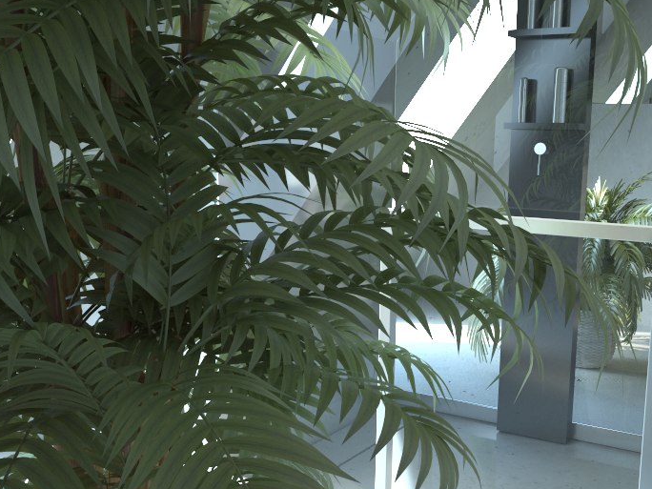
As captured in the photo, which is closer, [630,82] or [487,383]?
[630,82]

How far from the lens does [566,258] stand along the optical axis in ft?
5.97

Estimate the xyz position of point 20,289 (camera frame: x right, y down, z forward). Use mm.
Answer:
(-273, 40, 766)

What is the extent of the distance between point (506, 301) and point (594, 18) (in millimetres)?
1265

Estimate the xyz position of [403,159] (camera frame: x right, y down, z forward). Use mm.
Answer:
(84, -91, 911)

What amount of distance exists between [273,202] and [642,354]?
3.27 feet

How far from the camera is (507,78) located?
6.08 feet

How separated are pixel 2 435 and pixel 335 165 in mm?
398

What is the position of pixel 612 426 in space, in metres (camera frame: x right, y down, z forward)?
(0.62, 0.39, 1.80)

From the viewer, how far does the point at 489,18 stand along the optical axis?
1.86 meters

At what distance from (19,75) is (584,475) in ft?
5.26

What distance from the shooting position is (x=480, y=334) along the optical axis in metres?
1.95

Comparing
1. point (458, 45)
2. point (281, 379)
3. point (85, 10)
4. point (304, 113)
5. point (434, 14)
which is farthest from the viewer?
point (458, 45)

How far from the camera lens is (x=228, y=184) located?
231cm

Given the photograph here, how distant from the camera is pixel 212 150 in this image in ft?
3.03

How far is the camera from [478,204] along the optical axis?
6.29 ft

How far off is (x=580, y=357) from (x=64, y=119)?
1435 mm

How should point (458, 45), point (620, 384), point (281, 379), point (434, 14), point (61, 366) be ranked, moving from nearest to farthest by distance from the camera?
1. point (61, 366)
2. point (281, 379)
3. point (434, 14)
4. point (620, 384)
5. point (458, 45)

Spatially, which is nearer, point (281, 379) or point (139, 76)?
point (139, 76)

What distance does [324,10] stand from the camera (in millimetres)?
751

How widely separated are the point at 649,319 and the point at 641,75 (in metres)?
1.14

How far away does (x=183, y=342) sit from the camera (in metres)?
0.80
